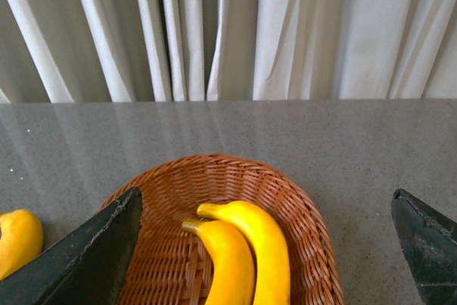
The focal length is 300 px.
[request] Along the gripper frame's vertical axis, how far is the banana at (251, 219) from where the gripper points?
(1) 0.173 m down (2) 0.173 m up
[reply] 1
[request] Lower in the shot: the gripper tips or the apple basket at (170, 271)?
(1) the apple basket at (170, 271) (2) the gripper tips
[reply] 1
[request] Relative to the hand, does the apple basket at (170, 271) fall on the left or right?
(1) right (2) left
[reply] 2
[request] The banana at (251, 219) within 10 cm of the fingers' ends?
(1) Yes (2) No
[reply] 2
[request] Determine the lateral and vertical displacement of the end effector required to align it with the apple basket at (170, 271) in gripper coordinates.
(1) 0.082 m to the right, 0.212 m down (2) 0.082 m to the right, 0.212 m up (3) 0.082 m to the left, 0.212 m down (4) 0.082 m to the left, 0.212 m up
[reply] 3
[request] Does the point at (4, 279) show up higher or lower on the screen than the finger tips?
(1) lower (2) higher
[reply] 1
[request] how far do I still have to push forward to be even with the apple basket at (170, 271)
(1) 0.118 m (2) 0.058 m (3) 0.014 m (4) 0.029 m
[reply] 1
